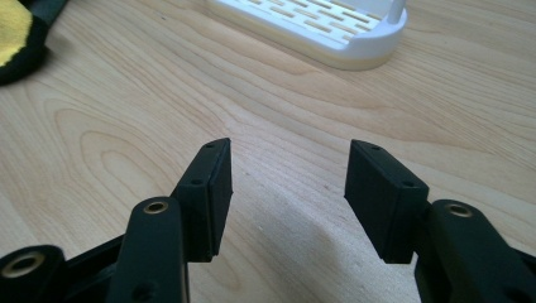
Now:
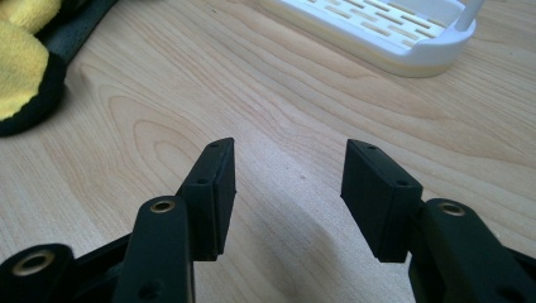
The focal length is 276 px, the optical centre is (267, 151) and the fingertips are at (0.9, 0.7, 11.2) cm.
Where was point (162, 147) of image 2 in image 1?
[110, 156]
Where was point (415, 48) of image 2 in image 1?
[352, 42]
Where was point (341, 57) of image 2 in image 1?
[286, 55]
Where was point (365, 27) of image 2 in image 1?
[308, 25]
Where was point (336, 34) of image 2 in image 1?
[281, 34]
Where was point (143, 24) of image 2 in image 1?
[91, 35]
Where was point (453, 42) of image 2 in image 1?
[387, 34]
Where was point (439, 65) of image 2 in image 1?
[378, 56]
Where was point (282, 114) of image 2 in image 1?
[228, 115]
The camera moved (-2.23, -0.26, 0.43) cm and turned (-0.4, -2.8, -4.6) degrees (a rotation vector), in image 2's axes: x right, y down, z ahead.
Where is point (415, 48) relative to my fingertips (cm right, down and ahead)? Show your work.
Same point in image 1: (352, 42)
Lens distortion: small
Corrected for the turn = (352, 42) rotated by (0.4, 2.8, 4.6) degrees = (376, 46)
Parallax in x = 376 - 415 = -39 px
Pixels from centre = 376 - 267 = 109 px
Depth = (focal length * move right - pixels from centre * move ahead) / parallax = (276 * (-2.23) - 109 * 0.43) / (-39) = (-615.48 - 46.87) / (-39) = -662.35 / (-39) = 17.0 cm
Right of the camera = (x - centre x) * depth / focal length = (415 - 267) * 17.0 / 276 = 9.1 cm
Down from the camera = (y - centre y) * depth / focal length = (48 - 151) * 17.0 / 276 = -6.3 cm
Offset = (right, down, depth) - fingertips = (9.1, -6.3, 17.0) - (0.9, 0.7, 11.2) = (8.2, -7.0, 5.8) cm
Is that point where the fingertips would close? no
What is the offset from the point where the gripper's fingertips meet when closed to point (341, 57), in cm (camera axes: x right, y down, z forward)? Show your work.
Same point in image 1: (286, 55)
Lens distortion: small
Corrected for the turn = (286, 55) rotated by (0.4, 2.8, 4.6) degrees = (307, 55)
Parallax in x = 307 - 341 = -34 px
Pixels from centre = 307 - 267 = 40 px
Depth = (focal length * move right - pixels from centre * move ahead) / parallax = (276 * (-2.23) - 40 * 0.43) / (-34) = (-615.48 - 17.2) / (-34) = -632.68 / (-34) = 18.6 cm
Right of the camera = (x - centre x) * depth / focal length = (341 - 267) * 18.6 / 276 = 5.0 cm
Down from the camera = (y - centre y) * depth / focal length = (57 - 151) * 18.6 / 276 = -6.3 cm
Offset = (right, down, depth) - fingertips = (5.0, -6.3, 18.6) - (0.9, 0.7, 11.2) = (4.1, -7.0, 7.4) cm
Is that point where the fingertips would close? no
